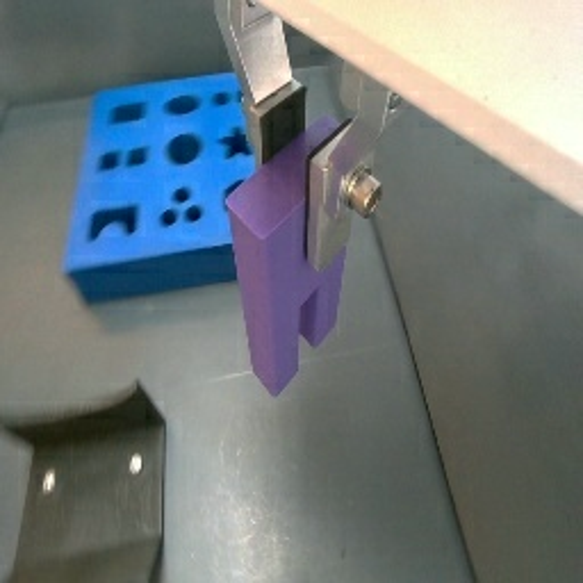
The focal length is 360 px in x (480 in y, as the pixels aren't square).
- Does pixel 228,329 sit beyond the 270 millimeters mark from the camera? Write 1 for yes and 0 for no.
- 1
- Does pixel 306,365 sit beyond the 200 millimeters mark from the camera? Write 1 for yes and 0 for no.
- 1
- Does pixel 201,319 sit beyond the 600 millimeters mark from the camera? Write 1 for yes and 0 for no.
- 0
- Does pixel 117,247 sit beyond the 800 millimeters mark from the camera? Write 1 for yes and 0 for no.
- 0
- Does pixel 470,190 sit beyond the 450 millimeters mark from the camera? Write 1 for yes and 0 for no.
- 0
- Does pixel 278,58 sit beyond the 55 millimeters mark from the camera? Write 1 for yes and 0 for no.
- 1
